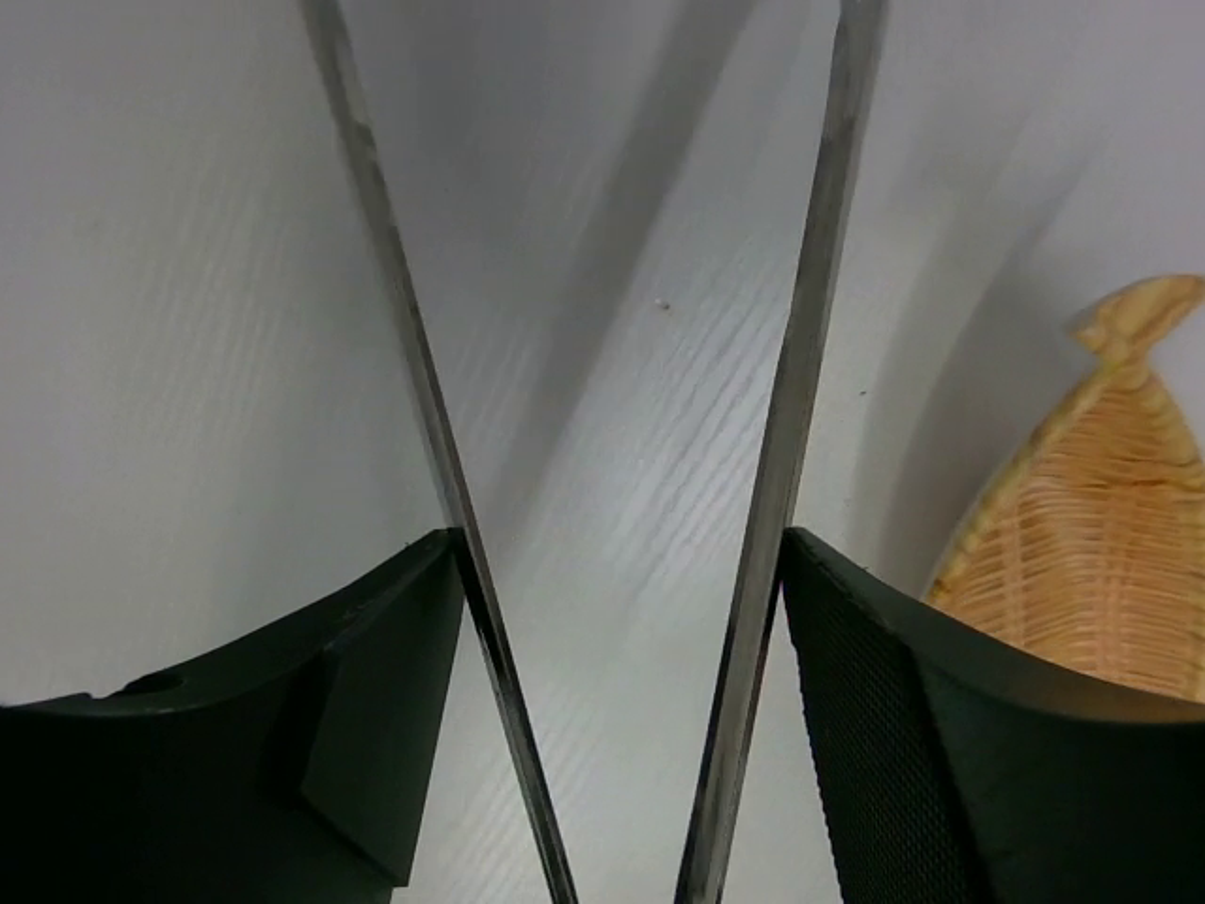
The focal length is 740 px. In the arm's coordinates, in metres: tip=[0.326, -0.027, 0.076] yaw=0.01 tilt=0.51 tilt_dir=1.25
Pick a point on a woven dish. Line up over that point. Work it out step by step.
Woven dish: pixel (1074, 564)
Going straight down, the gripper lands at: (579, 437)
Gap right in the image ~ 0.161 m
Gap up in the image ~ -0.053 m
Image right, in the arm's axes = (cos(yaw), sin(yaw)) = (cos(0.01), sin(0.01)) = (1.000, 0.010)
Image up, in the arm's axes = (-sin(yaw), cos(yaw)) = (-0.010, 1.000)
Move = gap right * image right + gap up * image up = 0.161 * (1.000, 0.010) + (-0.053) * (-0.010, 1.000) = (0.162, -0.051) m
Goal = tip + move = (0.326, -0.027) + (0.162, -0.051) = (0.488, -0.078) m
Length of the move = sqrt(0.162**2 + (-0.051)**2) = 0.170 m
Lined up before moving (within 0.02 m)? 0.170 >= 0.02, so no
